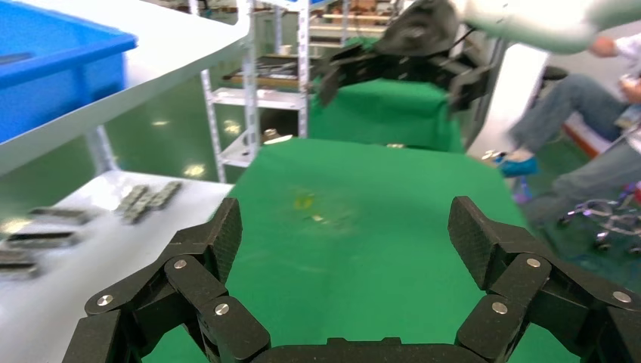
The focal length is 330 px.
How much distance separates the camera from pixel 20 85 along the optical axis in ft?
0.849

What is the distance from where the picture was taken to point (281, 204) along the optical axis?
2.086 feet

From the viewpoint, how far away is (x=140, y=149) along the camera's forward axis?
2.283 m

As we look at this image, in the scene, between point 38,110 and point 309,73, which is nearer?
point 38,110

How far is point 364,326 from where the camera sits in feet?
1.445

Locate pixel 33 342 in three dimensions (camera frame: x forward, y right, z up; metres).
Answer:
(0.468, -0.412, -0.226)

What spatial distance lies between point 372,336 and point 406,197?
322 millimetres

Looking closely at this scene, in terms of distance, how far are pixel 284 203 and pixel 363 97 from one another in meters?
0.810

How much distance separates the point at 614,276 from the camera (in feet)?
5.308

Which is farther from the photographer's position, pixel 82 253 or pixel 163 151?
pixel 163 151

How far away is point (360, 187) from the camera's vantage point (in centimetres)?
69.7

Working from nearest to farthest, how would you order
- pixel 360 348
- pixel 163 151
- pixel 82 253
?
1. pixel 360 348
2. pixel 82 253
3. pixel 163 151

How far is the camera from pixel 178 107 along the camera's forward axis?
284.6 centimetres

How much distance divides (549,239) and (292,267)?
6.082 ft

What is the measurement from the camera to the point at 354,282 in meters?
0.499

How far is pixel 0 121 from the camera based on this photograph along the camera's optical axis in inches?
9.92

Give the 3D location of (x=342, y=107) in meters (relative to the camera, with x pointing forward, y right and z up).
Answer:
(1.333, 0.087, 0.318)

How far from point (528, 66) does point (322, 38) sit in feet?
4.723

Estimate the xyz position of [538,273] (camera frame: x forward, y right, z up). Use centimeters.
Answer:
(10.0, 6.6, -2.7)

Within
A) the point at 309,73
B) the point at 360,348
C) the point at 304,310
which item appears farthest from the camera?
the point at 309,73

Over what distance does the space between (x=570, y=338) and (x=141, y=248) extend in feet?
2.260

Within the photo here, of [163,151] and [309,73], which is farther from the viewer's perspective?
[163,151]

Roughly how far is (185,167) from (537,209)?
204.7cm
